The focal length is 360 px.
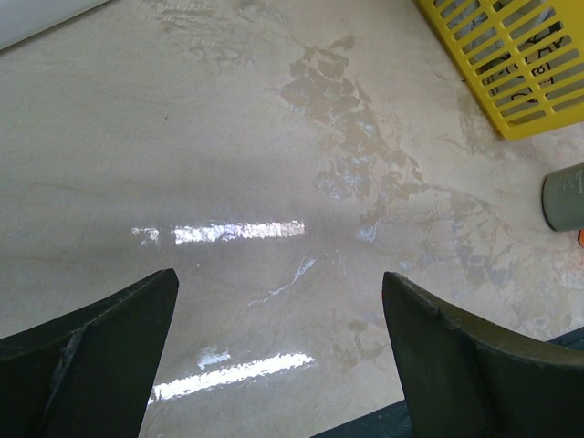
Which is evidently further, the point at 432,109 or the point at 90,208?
the point at 432,109

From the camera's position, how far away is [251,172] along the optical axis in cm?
27.0

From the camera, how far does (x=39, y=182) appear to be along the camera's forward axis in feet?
0.677

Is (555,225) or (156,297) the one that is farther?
(555,225)

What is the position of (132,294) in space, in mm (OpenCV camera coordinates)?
(-52, 23, 112)

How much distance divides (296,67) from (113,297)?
0.262 meters

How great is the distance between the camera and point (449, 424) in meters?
0.085

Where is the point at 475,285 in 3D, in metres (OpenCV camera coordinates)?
(0.180, 0.064, 0.358)

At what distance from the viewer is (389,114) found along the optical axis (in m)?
0.351

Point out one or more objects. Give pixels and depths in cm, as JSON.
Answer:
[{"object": "desk", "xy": [274, 137], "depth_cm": 28.5}]

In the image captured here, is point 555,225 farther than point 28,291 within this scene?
Yes

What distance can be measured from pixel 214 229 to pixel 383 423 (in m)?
0.201

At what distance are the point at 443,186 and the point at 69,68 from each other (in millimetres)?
335

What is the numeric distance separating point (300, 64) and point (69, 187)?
209mm

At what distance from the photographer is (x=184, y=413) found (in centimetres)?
21.6

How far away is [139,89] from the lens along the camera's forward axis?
0.244 metres

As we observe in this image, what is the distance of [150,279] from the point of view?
0.424ft

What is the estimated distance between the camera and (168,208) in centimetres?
23.7
